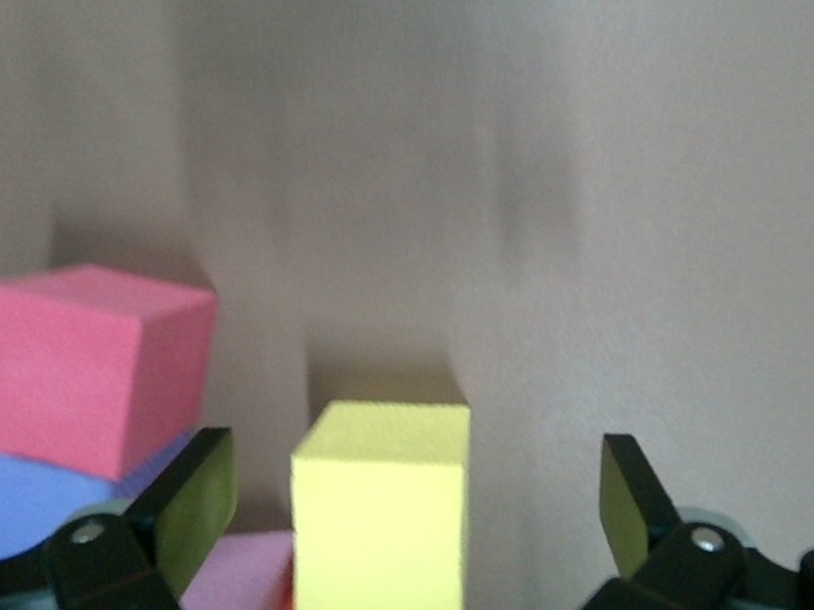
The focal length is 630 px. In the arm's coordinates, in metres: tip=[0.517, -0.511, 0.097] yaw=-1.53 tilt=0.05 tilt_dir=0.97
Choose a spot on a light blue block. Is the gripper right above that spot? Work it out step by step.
Light blue block: at (10, 501)
Spot straight below the gripper: (445, 360)
Gap right in the image ≈ -0.138 m
Gap up in the image ≈ -0.025 m
Image right, in the arm's axes = (cos(yaw), sin(yaw)) = (cos(-1.53), sin(-1.53)) = (0.041, -0.999)
Image up, in the arm's axes = (-sin(yaw), cos(yaw)) = (0.999, 0.041)
Move = gap right · image right + gap up · image up = -0.138 · (0.041, -0.999) + (-0.025) · (0.999, 0.041) = (-0.031, 0.137) m
Target = tip + move = (0.517, -0.511) + (-0.031, 0.137) = (0.486, -0.374) m
Distance to move = √((-0.031)² + 0.137²) = 0.140 m
Lined up (within 0.02 m)? 0.140 ≥ 0.02, so no
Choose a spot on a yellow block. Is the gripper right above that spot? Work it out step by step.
Yellow block: at (379, 468)
Spot straight below the gripper: (445, 360)
Gap right in the image ≈ -0.017 m
Gap up in the image ≈ -0.015 m
Image right, in the arm's axes = (cos(yaw), sin(yaw)) = (cos(-1.53), sin(-1.53)) = (0.041, -0.999)
Image up, in the arm's axes = (-sin(yaw), cos(yaw)) = (0.999, 0.041)
Move = gap right · image right + gap up · image up = -0.017 · (0.041, -0.999) + (-0.015) · (0.999, 0.041) = (-0.016, 0.016) m
Target = tip + move = (0.517, -0.511) + (-0.016, 0.016) = (0.501, -0.495) m
Distance to move = √((-0.016)² + 0.016²) = 0.023 m
Lined up (within 0.02 m)? 0.023 ≥ 0.02, so no
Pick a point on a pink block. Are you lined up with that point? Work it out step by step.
Pink block: at (89, 360)
Spot straight below the gripper: (445, 360)
Gap right in the image ≈ -0.111 m
Gap up in the image ≈ 0.021 m
Image right, in the arm's axes = (cos(yaw), sin(yaw)) = (cos(-1.53), sin(-1.53)) = (0.041, -0.999)
Image up, in the arm's axes = (-sin(yaw), cos(yaw)) = (0.999, 0.041)
Move = gap right · image right + gap up · image up = -0.111 · (0.041, -0.999) + 0.021 · (0.999, 0.041) = (0.016, 0.112) m
Target = tip + move = (0.517, -0.511) + (0.016, 0.112) = (0.533, -0.399) m
Distance to move = √(0.016² + 0.112²) = 0.113 m
Lined up (within 0.02 m)? 0.113 ≥ 0.02, so no
